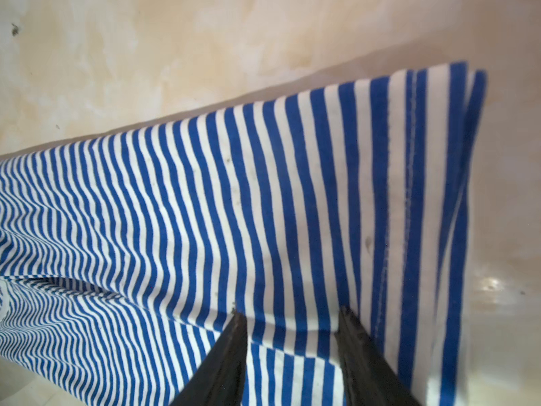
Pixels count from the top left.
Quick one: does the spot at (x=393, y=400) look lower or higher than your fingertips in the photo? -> lower
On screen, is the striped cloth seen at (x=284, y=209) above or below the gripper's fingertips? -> above
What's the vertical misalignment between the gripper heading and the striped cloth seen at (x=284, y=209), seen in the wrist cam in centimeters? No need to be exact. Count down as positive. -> -4
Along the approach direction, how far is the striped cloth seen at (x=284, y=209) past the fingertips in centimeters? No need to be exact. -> 2
